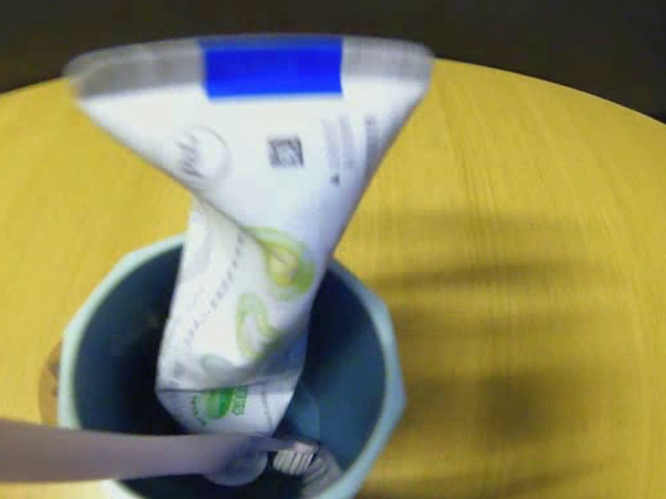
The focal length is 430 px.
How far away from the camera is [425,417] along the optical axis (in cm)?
17.5

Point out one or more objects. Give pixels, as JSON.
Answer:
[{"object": "cup", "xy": [355, 360]}, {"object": "toothpaste", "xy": [249, 233]}]

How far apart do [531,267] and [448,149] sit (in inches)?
4.22

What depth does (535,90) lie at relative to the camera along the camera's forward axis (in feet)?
1.110

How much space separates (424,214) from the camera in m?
0.243

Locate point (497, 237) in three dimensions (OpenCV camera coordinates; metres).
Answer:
(0.097, -0.012, 0.235)

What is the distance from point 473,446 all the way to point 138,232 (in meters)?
0.229

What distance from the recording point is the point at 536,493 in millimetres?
153

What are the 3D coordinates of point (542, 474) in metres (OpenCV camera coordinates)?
(0.111, 0.112, 0.158)

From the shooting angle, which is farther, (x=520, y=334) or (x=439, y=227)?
(x=439, y=227)

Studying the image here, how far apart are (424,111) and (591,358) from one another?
0.728ft

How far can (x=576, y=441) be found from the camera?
0.167 m

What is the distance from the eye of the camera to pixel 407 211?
24.4 cm

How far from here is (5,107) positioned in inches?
14.02

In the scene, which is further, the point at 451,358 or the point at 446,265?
the point at 446,265

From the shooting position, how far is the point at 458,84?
33.2cm

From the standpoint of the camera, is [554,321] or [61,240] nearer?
[554,321]

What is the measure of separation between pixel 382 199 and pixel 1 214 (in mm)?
280
